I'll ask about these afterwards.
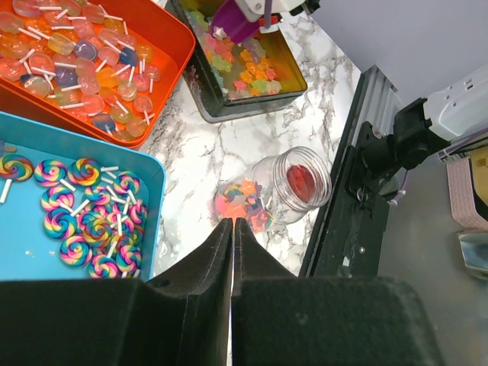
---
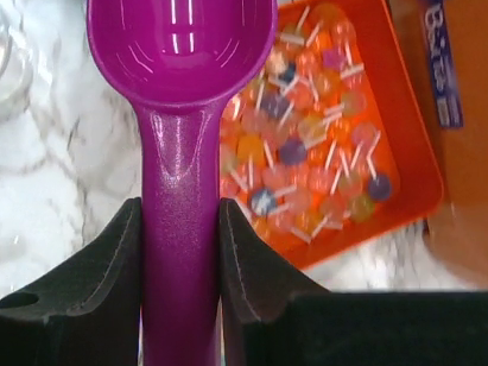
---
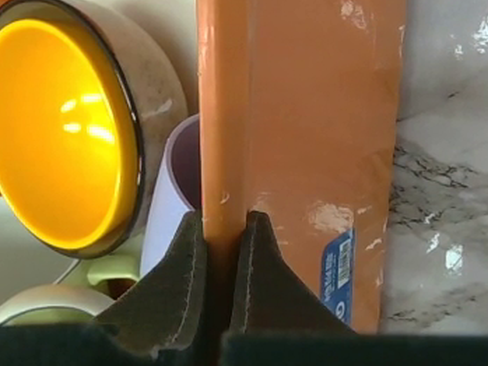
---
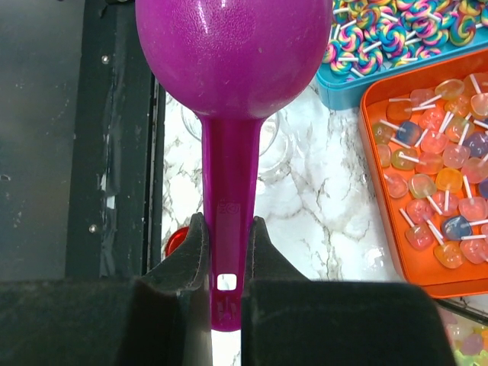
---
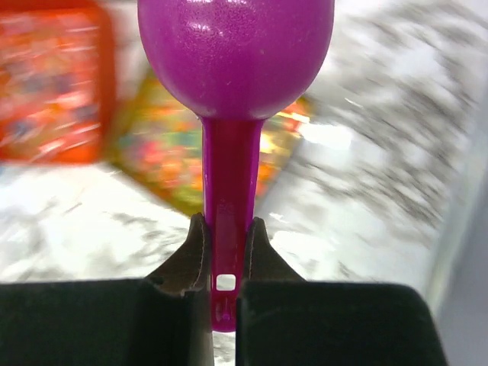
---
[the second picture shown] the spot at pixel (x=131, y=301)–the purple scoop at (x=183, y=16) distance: 99 millimeters
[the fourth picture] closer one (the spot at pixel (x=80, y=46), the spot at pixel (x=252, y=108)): the spot at pixel (x=252, y=108)
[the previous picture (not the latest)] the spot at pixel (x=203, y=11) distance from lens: 68 millimeters
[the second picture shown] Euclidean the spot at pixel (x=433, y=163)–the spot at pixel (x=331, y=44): 125 millimeters
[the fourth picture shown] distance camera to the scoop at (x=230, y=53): 72 millimeters
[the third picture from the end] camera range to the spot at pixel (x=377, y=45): 217 millimeters
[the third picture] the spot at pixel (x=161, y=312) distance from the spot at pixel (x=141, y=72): 164 millimeters
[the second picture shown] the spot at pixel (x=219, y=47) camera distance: 155 millimeters
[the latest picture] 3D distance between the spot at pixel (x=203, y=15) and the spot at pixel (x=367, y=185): 298 millimeters
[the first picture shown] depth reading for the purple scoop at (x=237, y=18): 385 millimeters
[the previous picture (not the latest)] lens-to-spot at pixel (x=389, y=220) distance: 244 millimeters
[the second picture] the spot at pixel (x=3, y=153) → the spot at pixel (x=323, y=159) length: 251 millimeters
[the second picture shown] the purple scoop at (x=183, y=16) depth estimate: 157 millimeters
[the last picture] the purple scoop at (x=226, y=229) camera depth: 122 millimeters
